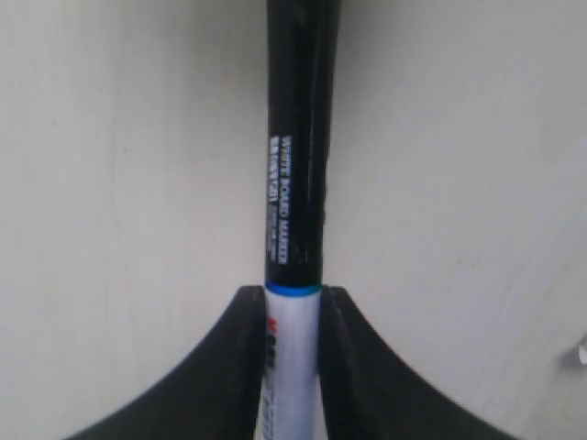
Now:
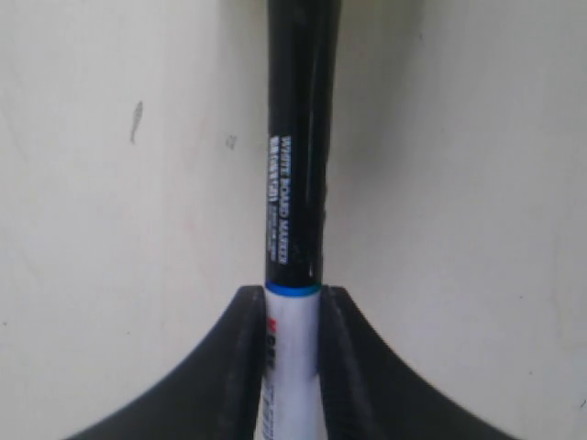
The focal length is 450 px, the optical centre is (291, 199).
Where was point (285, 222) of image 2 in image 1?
moved
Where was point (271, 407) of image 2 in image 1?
moved
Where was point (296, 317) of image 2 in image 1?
moved
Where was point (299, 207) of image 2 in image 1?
moved
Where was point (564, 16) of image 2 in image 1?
out of view
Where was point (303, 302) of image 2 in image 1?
moved
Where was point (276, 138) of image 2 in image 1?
moved
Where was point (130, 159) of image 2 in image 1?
out of view
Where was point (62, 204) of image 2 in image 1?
out of view
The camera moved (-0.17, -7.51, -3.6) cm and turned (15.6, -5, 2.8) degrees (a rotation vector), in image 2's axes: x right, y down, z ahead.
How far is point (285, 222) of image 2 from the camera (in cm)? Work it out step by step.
Match in image 1: it moved, so can't triangulate
Depth ≈ 10.0 cm
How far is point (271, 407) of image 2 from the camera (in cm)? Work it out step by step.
Match in image 1: it moved, so can't triangulate
Depth ≈ 11.2 cm
